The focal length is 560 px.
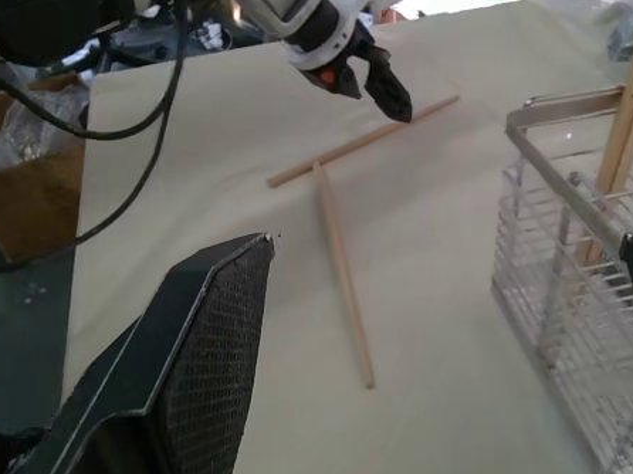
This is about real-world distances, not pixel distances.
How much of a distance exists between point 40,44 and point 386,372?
0.847 ft

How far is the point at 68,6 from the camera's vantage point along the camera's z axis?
29.0 cm

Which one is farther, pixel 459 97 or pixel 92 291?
pixel 459 97

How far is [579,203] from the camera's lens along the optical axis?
22.0 cm

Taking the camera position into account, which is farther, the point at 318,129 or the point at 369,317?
the point at 318,129

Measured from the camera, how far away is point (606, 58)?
0.57 meters

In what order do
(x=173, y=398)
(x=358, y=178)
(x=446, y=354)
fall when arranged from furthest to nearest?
1. (x=358, y=178)
2. (x=446, y=354)
3. (x=173, y=398)

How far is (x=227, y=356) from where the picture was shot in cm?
7.7

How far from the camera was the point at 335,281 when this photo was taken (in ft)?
1.28

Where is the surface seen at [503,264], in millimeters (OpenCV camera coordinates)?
(117, 17, 344)

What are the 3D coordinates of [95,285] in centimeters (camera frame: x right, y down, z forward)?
(-15.8, 3.5, 41.5)

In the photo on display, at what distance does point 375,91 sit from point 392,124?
0.194 ft

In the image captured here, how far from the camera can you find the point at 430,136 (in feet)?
1.70

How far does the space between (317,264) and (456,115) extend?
0.795ft

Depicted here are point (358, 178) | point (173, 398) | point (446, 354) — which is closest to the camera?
point (173, 398)

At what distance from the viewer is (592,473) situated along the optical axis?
27.0cm

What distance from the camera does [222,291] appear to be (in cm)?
7.7

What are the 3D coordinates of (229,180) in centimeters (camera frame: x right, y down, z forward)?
(-7.5, -4.9, 49.6)

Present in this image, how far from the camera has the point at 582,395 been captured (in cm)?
29.3

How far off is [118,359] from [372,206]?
0.39 meters

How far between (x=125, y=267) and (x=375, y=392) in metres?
0.21

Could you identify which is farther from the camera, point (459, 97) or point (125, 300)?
point (459, 97)

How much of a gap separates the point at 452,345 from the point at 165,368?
0.977ft
